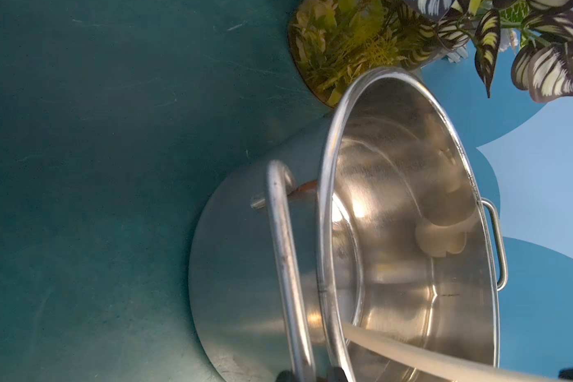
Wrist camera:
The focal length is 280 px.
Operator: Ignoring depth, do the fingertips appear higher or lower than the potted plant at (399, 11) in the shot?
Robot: lower
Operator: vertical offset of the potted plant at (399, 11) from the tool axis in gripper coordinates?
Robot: 12.9 cm up
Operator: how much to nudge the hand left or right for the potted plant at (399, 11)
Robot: 8.7 cm to the right
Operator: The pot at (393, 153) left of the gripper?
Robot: no
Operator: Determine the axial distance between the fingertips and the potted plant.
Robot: 27.7 cm
